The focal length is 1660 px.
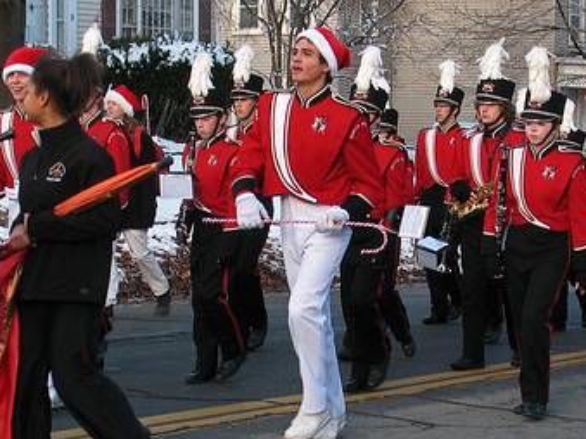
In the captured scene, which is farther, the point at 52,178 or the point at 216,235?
the point at 216,235

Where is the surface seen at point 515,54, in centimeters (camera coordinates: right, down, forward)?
(494, -366, 3656)

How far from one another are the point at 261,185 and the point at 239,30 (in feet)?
105

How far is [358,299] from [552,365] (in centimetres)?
251

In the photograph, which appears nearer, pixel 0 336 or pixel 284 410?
pixel 0 336

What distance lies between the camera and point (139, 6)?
36.2 metres

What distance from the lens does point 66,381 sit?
22.7 feet

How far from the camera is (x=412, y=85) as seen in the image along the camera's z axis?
44.4 metres

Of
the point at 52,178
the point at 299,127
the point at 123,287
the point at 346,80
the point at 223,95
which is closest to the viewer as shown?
the point at 52,178

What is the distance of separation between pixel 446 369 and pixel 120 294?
579cm

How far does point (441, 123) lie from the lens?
568 inches

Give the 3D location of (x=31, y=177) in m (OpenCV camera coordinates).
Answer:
(-1.09, -0.18, 6.96)

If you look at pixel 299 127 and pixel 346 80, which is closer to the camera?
pixel 299 127

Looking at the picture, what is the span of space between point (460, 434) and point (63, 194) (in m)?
3.14

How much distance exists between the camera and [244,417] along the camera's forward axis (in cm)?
942

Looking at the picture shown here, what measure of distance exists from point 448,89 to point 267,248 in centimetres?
611

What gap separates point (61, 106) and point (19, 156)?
7.47 feet

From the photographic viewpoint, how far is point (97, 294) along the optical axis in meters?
6.94

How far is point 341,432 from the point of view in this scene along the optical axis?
8885 millimetres

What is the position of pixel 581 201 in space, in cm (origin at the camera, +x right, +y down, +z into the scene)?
(179, -11, 1021)

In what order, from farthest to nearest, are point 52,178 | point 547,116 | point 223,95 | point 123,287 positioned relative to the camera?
point 123,287 → point 223,95 → point 547,116 → point 52,178

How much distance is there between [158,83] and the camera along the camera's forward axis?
3169 centimetres

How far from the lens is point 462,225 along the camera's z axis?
12.3 metres
